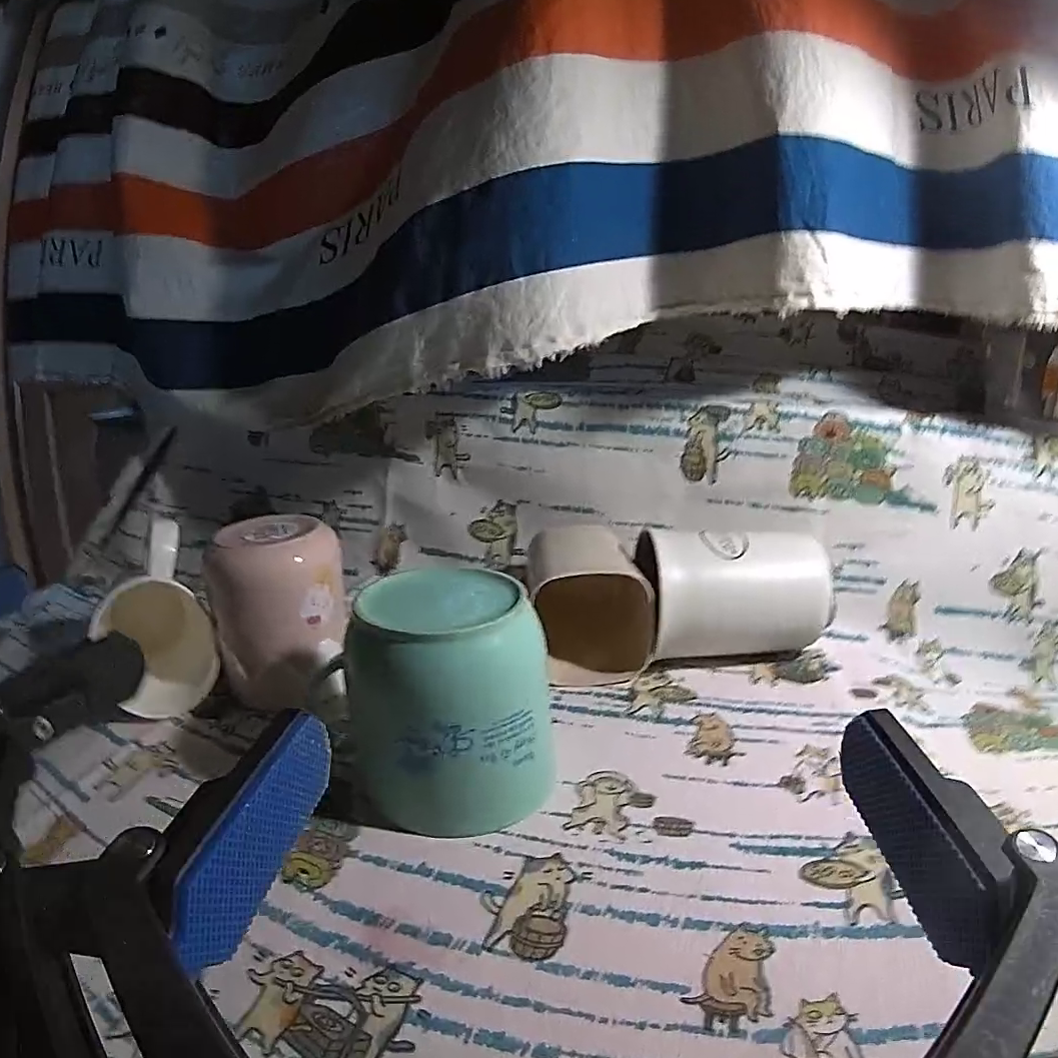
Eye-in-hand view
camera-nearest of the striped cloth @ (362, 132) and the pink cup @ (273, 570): The pink cup.
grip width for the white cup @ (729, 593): 2.8 inches.
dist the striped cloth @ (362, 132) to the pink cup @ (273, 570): 14.0 inches.
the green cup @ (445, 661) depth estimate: 8.1 inches.
